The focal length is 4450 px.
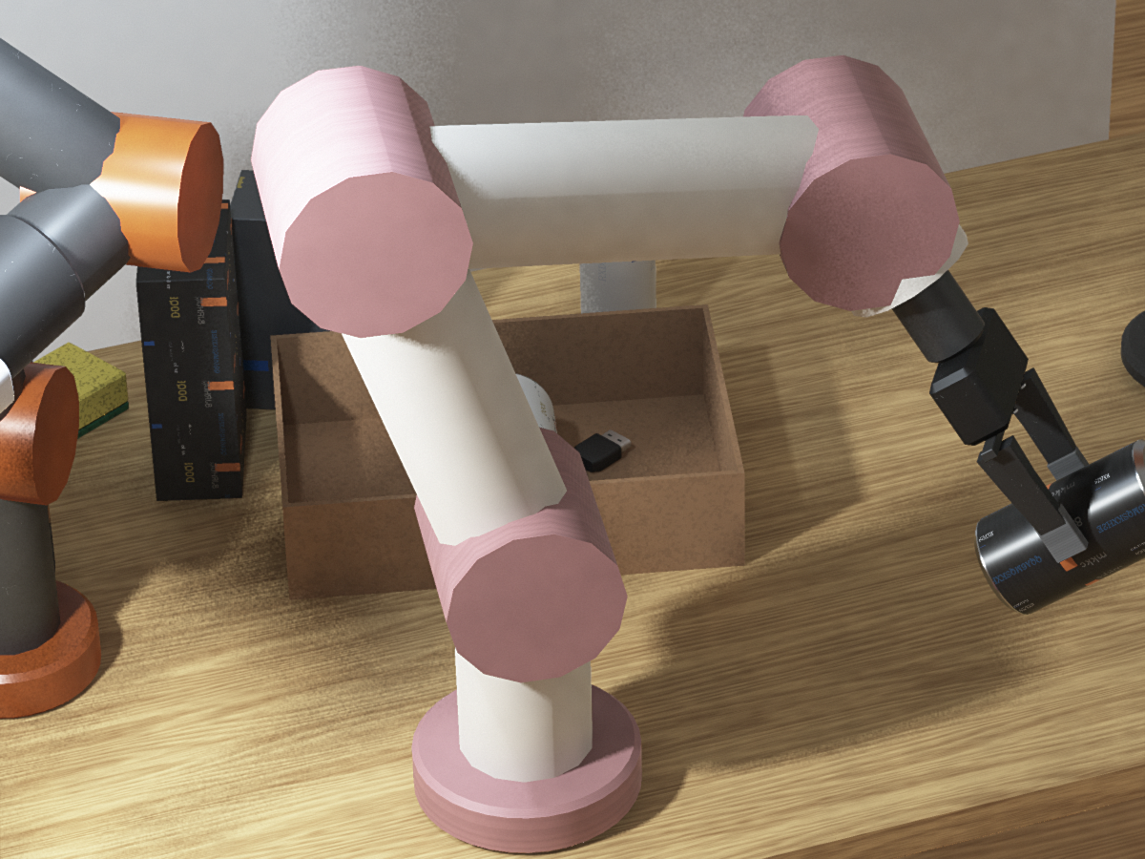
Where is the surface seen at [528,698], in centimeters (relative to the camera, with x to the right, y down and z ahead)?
(-2.7, 16.1, 266.1)

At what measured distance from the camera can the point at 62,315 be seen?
2.48 m

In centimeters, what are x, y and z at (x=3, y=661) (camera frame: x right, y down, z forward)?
(-35.9, 14.7, 280.6)

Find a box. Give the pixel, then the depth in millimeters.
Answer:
(195, 374), 2944 millimeters

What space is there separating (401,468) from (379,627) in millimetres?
173

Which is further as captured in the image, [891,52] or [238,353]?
[891,52]

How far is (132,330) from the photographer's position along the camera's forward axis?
11.395 feet

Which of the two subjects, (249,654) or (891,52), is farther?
(891,52)

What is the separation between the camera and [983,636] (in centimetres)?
286.2

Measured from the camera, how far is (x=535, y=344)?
10.006 ft

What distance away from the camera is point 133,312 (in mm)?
3464

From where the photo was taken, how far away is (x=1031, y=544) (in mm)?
2700

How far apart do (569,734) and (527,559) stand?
0.514 ft

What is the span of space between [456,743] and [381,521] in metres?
0.21

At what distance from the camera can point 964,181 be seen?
3312 millimetres

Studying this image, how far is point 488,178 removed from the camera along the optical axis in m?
2.48

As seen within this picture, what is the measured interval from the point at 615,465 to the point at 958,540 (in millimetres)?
243

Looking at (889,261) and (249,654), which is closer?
(889,261)
